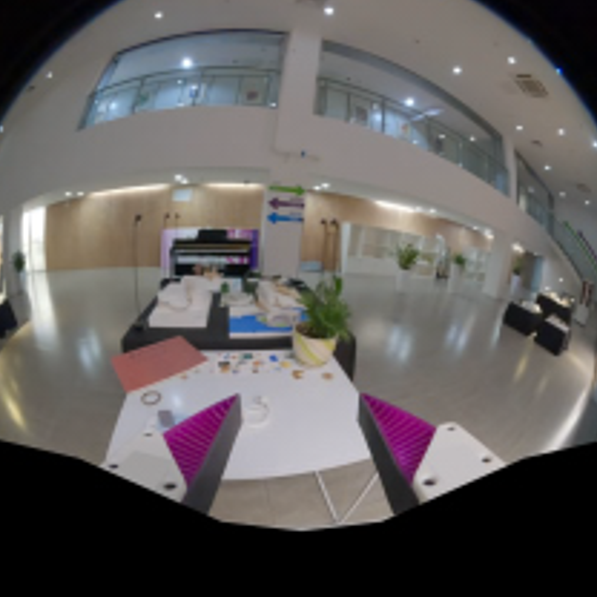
**The potted green plant at (322, 320) and the shiny floor at (469, 342): which of them is farther from the lens?**
The shiny floor.

**How far does the camera sit from the point at (446, 147)?**
4.5 metres.

**does the salmon-coloured flat sheet at (159, 360) exceed 2 metres in distance from the camera**
No.

**How do the point at (147, 210) and the point at (345, 457) compare, which is closer to the camera?**
The point at (345, 457).

**From where this photo was taken, how far away is the white table at (291, 443)?**
0.6 metres.

**Estimate the distance from the camera to the point at (239, 124).**
3.1 metres.

